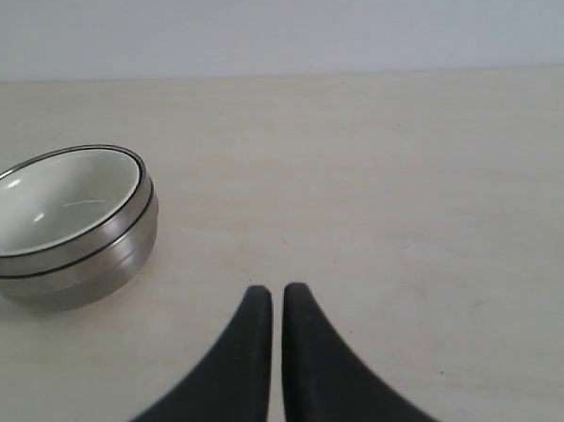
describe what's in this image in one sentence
A wrist camera view of a pale wood-look surface with a round silver, white-lined bowl-like container at the left edge and dark gripper fingers at the bottom.
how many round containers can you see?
There is one round container.
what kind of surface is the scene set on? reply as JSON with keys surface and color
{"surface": "wood-look tabletop", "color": "light beige"}
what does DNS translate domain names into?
IP addresses
What's the camera depth reading for the white bowl at (58, 200)?
39.7 centimetres
Length of the straight line joining the white bowl at (58, 200) and point (192, 115)?
27.0 centimetres
So how far away from us is point (21, 153) in this picture?
57.5 centimetres
